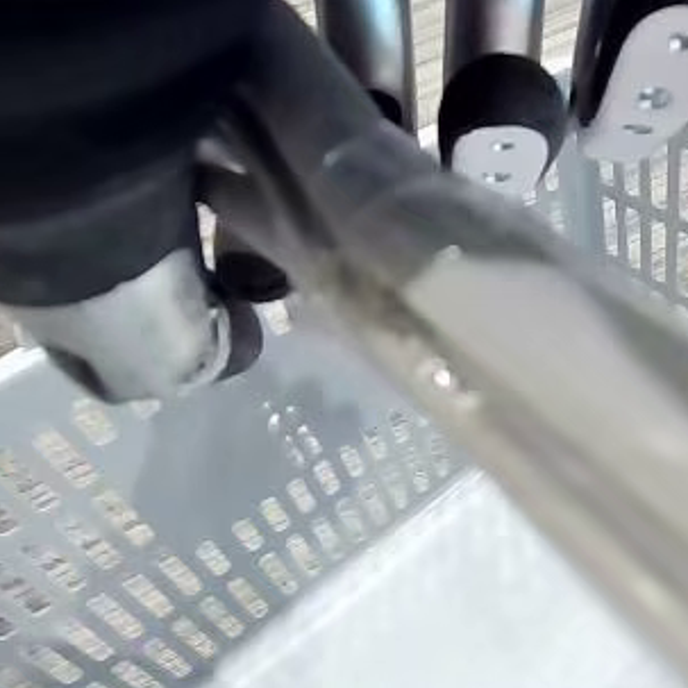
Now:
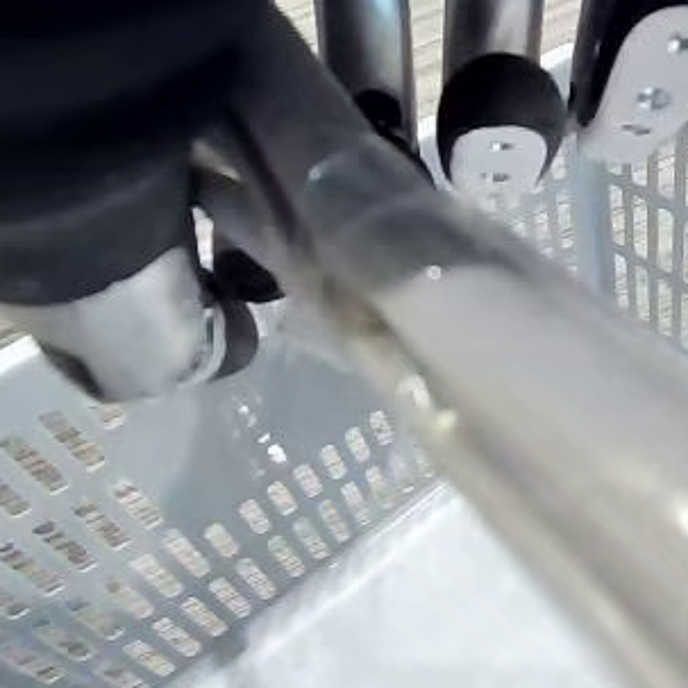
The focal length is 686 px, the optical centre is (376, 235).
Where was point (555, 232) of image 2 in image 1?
hidden
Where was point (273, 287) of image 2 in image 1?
on the gripper
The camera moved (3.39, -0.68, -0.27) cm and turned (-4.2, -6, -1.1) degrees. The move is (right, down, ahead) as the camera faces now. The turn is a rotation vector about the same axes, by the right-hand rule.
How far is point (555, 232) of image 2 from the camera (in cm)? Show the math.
In image 1: hidden, so can't triangulate
Depth by eye ~ 30.9 cm
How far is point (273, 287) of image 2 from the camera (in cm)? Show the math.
In image 1: it moves with the camera, so can't triangulate
Depth by eye ~ 11.7 cm
